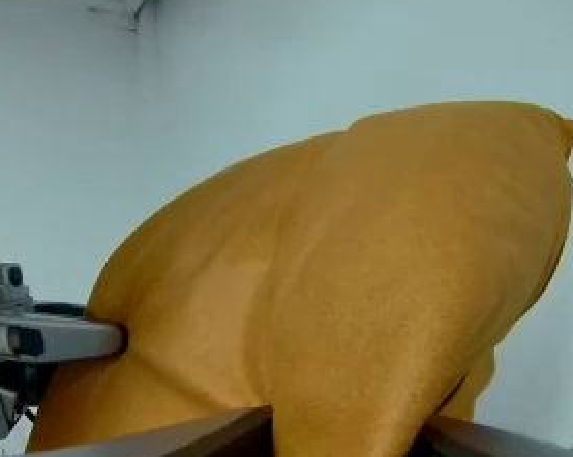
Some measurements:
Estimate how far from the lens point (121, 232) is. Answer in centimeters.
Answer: It's roughly 169.1 cm from the lens.
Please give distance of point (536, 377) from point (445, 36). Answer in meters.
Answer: The distance is about 0.951 m.
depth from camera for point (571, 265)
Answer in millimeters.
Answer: That's 543 mm.
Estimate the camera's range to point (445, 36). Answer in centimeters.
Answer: 71.0 cm.
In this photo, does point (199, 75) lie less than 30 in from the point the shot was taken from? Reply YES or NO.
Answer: NO.
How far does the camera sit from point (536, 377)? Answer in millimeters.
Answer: It's about 601 mm away.
